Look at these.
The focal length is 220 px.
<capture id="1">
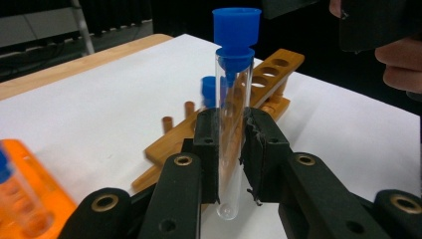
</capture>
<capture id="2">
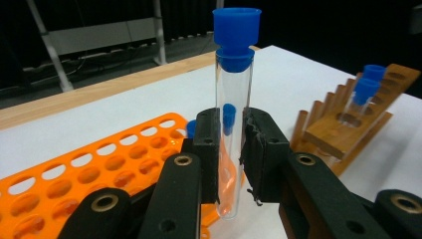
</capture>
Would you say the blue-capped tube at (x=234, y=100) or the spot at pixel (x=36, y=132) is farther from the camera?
The spot at pixel (x=36, y=132), it's more distant.
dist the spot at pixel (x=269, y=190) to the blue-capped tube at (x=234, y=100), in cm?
My estimate is 3.7 cm.
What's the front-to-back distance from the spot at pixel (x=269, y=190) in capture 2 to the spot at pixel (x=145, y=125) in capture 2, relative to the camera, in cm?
Estimated 15.5 cm.
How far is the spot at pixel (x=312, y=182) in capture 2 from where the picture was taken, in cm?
That's 6.2 cm.
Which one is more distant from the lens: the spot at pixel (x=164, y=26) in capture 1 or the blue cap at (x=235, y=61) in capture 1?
Looks like the spot at pixel (x=164, y=26) in capture 1.
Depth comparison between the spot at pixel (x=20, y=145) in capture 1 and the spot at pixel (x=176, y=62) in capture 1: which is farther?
That would be the spot at pixel (x=176, y=62) in capture 1.
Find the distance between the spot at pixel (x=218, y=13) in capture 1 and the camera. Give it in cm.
I'd estimate 6.1 cm.
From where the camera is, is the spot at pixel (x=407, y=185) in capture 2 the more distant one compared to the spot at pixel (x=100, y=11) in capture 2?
No.
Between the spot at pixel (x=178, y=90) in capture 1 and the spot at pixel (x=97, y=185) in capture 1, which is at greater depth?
The farther one is the spot at pixel (x=178, y=90) in capture 1.
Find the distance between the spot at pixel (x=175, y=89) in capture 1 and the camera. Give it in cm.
I'd estimate 36.0 cm.
